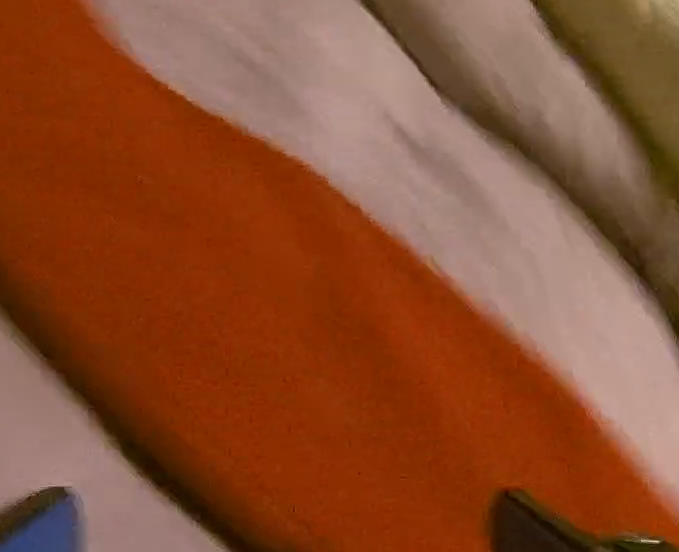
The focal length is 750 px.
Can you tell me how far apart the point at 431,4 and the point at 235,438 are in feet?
1.239

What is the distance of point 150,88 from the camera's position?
0.236 meters

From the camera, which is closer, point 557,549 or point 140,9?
point 557,549

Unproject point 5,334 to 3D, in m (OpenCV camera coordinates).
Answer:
(-0.075, 0.013, 0.158)

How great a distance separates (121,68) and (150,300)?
8.8 cm

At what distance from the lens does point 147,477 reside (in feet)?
0.541

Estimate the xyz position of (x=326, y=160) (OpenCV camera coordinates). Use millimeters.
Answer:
(-5, -48, 313)

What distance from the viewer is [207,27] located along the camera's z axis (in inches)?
11.99

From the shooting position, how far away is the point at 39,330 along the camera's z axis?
0.164 meters

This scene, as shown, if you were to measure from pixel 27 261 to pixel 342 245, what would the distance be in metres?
0.108

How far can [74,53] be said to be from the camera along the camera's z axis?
21.4 cm

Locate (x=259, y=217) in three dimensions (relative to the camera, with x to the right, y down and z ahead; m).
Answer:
(-0.024, -0.018, 0.228)

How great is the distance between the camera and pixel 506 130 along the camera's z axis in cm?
50.7

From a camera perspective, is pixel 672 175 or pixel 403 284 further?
pixel 672 175

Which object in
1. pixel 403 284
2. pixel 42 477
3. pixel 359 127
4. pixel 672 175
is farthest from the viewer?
pixel 672 175

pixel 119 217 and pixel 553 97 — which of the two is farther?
pixel 553 97

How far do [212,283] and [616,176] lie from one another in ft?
1.366

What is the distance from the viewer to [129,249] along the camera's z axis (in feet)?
0.621

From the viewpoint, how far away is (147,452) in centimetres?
16.9

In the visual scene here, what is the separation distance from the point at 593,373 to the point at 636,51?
10.22 inches

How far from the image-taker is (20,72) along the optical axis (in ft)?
0.638

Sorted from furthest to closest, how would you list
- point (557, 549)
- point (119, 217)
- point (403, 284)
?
point (403, 284) > point (119, 217) > point (557, 549)

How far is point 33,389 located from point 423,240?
0.696 feet
